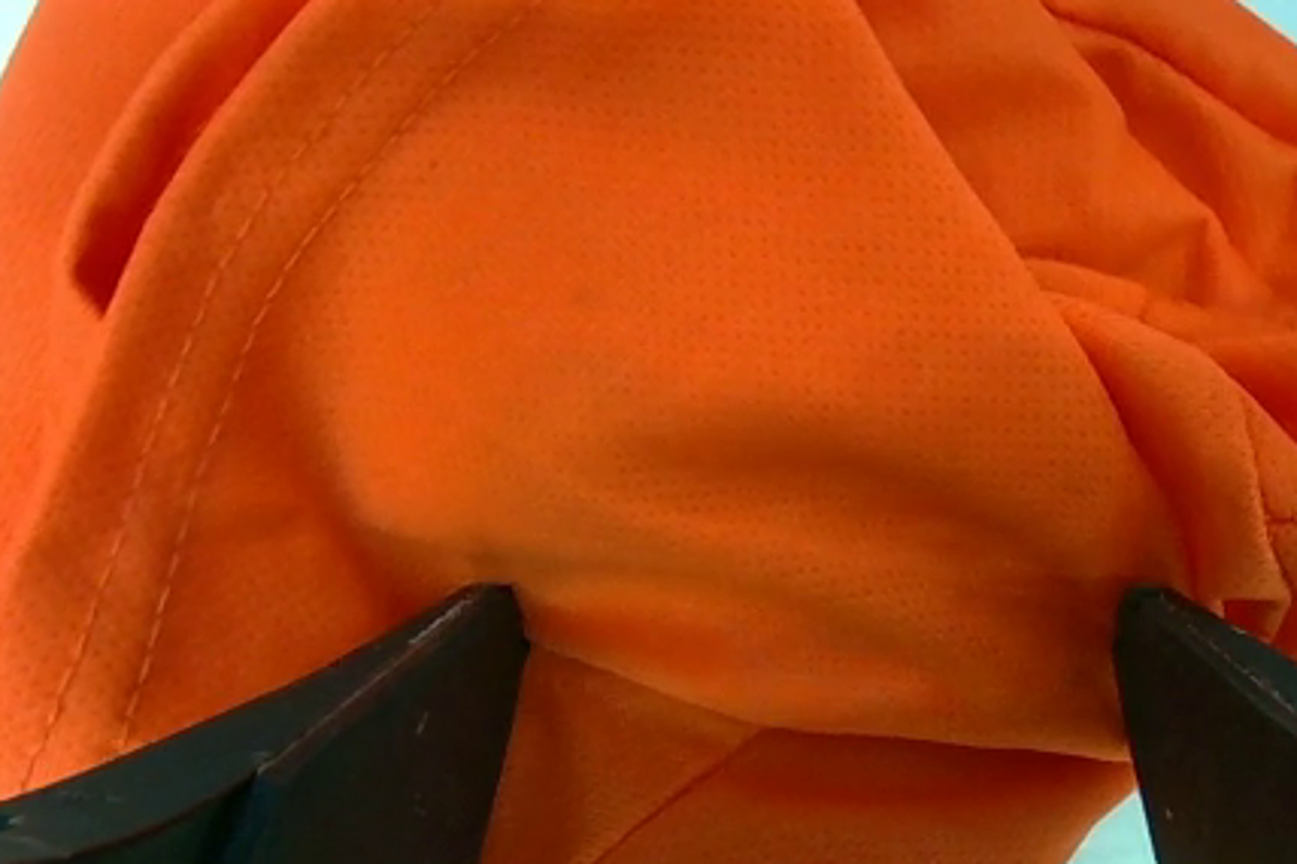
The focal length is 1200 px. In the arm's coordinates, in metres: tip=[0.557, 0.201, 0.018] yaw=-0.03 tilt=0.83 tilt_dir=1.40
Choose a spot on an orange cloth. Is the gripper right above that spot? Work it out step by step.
Orange cloth: pixel (610, 168)
Spot straight below the gripper: (811, 610)
Error right in the image: about -0.024 m
Error up in the image: about 0.051 m
Image right, in the arm's axes = (cos(yaw), sin(yaw)) = (cos(-0.03), sin(-0.03)) = (1.000, -0.030)
Image up, in the arm's axes = (-sin(yaw), cos(yaw)) = (0.030, 1.000)
Move = error right * image right + error up * image up = -0.024 * (1.000, -0.030) + 0.051 * (0.030, 1.000) = (-0.022, 0.052) m
Target = tip + move = (0.557, 0.201) + (-0.022, 0.052) = (0.535, 0.253) m
Length of the move = sqrt((-0.022)^2 + 0.052^2) = 0.056 m
Lined up (within 0.02 m)? 0.056 >= 0.02, so no
